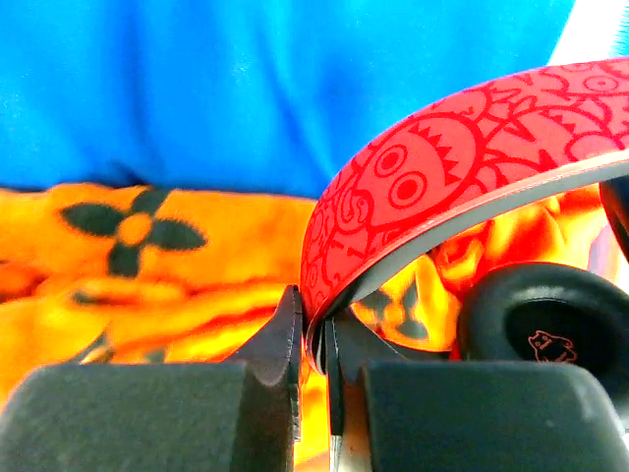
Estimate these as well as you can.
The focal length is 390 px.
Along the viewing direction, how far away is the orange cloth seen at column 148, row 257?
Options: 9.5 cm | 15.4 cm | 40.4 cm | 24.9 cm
15.4 cm
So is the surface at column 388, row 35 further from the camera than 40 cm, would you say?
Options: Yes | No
No
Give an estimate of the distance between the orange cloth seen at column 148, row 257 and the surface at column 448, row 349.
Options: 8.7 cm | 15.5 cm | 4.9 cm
15.5 cm
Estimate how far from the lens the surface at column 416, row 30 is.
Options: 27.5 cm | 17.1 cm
17.1 cm
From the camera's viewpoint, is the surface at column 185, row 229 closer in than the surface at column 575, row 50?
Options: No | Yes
Yes
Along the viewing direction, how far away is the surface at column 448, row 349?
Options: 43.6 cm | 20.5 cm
20.5 cm
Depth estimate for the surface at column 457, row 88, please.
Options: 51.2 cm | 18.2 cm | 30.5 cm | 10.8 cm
18.2 cm
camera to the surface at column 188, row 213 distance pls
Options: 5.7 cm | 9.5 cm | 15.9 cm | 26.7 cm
15.9 cm
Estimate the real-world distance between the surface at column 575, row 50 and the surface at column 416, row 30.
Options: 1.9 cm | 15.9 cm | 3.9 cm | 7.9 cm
7.9 cm
